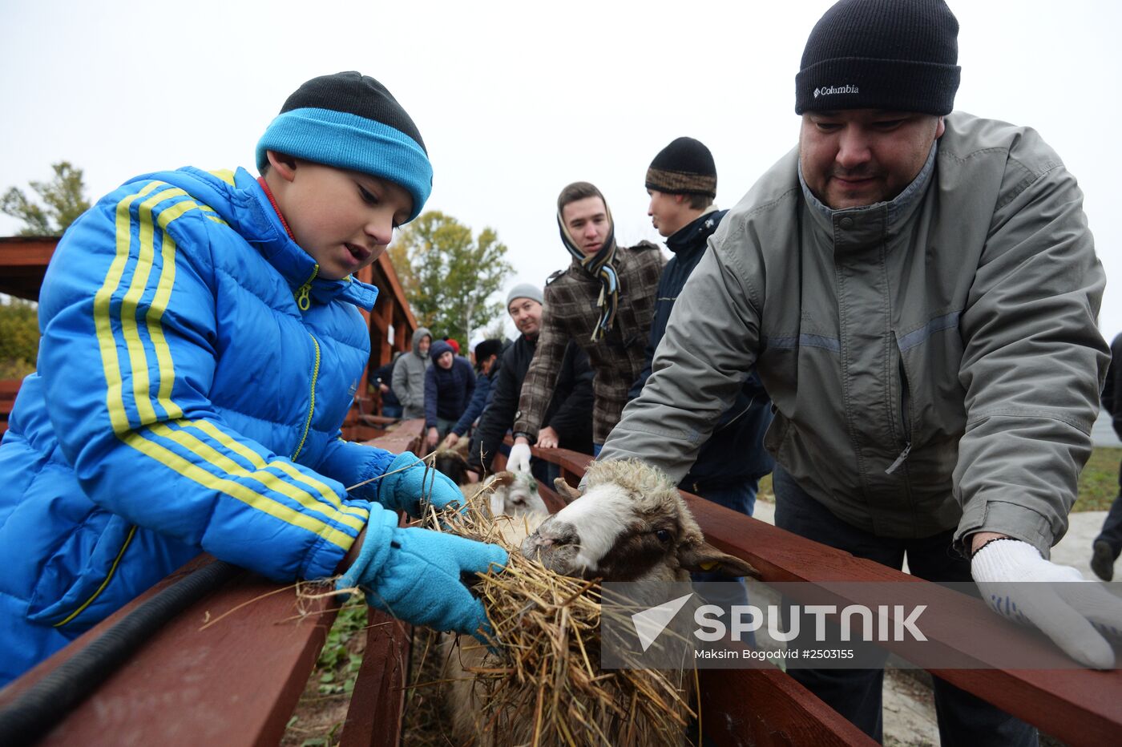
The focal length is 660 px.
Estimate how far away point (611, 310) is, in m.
2.09
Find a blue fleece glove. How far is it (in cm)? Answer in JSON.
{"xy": [421, 573], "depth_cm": 73.0}
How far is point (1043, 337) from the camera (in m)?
0.91
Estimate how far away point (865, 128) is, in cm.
104.9
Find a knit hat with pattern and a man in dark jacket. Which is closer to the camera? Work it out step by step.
Knit hat with pattern: at (351, 131), depth ≈ 93.3 cm
Man in dark jacket: at (688, 246), depth ≈ 181.9 cm
Compare the depths: 93.3 < 181.9
Answer: knit hat with pattern
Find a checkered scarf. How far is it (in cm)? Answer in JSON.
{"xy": [598, 272], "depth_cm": 215.4}
